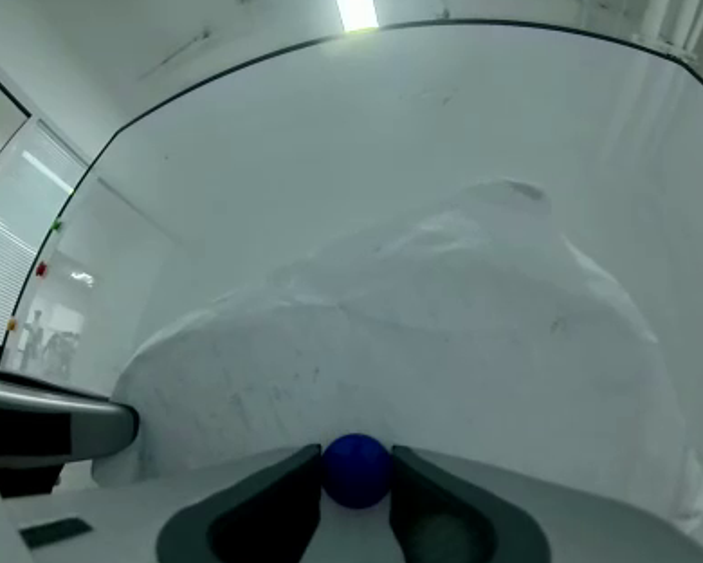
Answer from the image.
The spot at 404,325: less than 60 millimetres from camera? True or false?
false
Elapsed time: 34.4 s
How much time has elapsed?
The elapsed time is 34.4 seconds.
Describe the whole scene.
A wide-angle view shows a gripper with dark fingers holding a blue ball in front of a large, pale, glossy board with a dark edge. Some small coloured objects sit along the board's left edge, and a bright light is visible at the top. A window with blinds is partly visible on the left.
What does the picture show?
It shows a blue ball between the dark fingers of a gripper, facing a smudged whiteboard-like surface.
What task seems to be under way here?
A gripper seems to be handling a small round object in front of a whiteboard.
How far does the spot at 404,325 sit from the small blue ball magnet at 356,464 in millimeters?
64 millimetres
